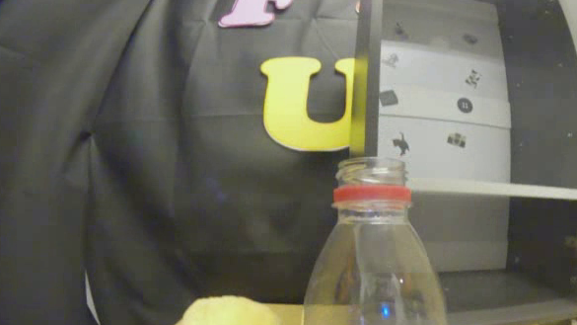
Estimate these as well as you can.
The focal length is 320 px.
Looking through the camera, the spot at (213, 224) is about 30 inches away.
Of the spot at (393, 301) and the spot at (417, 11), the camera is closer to the spot at (393, 301).
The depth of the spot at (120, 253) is 30 inches.
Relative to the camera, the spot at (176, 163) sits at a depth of 32 inches.
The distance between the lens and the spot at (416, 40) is 26 inches.
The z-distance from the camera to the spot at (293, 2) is 37 inches.
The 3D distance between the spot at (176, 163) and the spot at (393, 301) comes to 31 inches.
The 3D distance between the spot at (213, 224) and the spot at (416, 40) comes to 28 inches.
